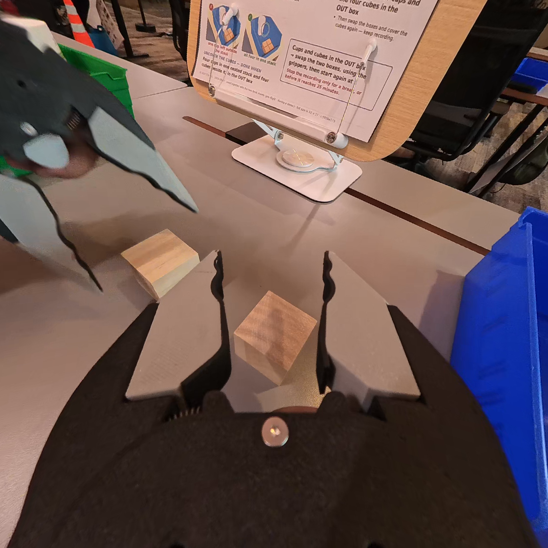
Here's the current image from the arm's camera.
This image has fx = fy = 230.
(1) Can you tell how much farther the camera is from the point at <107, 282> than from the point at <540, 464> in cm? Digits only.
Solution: 14.9
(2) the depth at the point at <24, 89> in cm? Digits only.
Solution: 13.4
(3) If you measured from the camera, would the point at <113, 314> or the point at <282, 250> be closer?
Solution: point at <113, 314>
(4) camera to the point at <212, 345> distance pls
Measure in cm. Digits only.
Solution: 7.4
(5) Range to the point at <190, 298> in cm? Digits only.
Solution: 9.4
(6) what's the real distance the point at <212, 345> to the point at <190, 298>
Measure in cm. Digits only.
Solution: 2.8
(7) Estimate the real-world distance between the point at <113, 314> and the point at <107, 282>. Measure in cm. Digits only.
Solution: 4.4
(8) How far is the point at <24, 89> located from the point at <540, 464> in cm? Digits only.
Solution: 33.0
